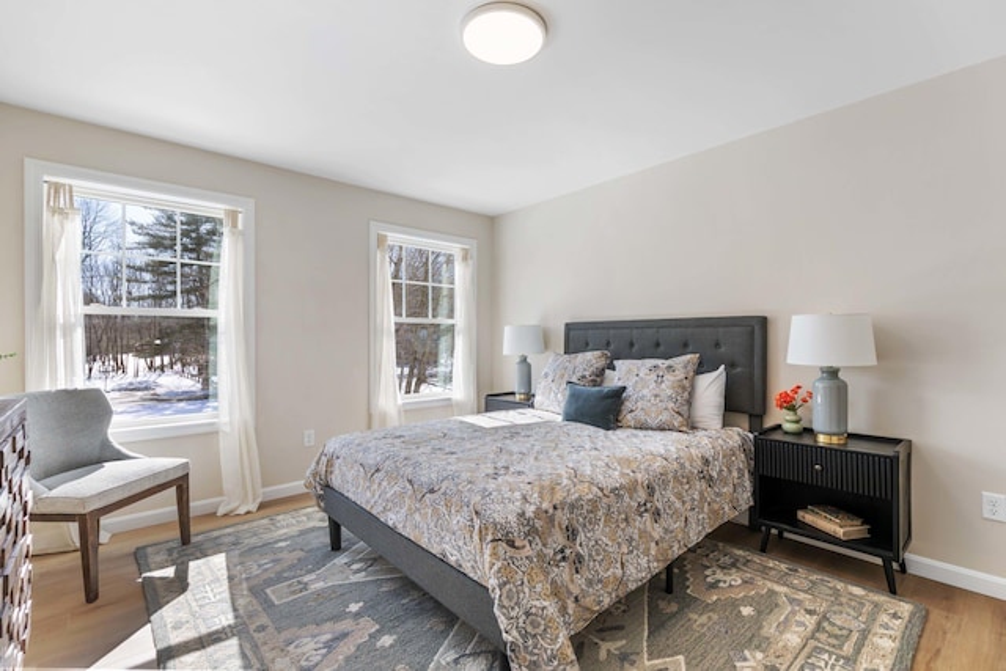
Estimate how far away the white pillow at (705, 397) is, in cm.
292.2
